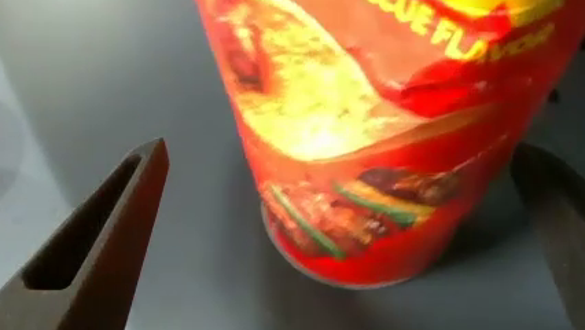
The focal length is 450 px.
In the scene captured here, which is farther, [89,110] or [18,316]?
[89,110]

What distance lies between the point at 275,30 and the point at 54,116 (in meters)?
0.186

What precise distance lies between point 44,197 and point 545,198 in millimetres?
192

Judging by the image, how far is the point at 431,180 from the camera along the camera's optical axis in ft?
0.282

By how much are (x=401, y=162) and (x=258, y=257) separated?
9.9 centimetres

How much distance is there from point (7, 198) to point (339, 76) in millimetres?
187

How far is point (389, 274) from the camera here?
0.131 meters

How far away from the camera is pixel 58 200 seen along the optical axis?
19.5 cm

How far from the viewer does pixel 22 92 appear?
0.747 ft

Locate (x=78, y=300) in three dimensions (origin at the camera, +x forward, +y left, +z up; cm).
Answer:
(7.5, 3.5, -2.2)

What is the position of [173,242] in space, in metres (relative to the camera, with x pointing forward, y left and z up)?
(0.178, 0.046, -0.030)

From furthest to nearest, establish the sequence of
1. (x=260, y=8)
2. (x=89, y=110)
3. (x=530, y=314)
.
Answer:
1. (x=89, y=110)
2. (x=530, y=314)
3. (x=260, y=8)

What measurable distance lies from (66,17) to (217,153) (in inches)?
5.15

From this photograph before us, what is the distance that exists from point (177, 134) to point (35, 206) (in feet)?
0.223

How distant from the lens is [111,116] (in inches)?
8.32

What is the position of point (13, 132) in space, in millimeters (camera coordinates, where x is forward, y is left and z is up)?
(217, 131, 15)

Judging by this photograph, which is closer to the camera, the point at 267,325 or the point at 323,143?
the point at 323,143

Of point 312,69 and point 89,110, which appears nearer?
point 312,69

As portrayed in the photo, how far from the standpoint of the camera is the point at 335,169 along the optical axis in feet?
0.286

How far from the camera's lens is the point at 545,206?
0.329 feet

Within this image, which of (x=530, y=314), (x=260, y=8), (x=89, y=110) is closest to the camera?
(x=260, y=8)

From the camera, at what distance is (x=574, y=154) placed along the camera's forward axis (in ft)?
0.513

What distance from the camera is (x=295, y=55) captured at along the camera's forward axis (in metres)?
0.070
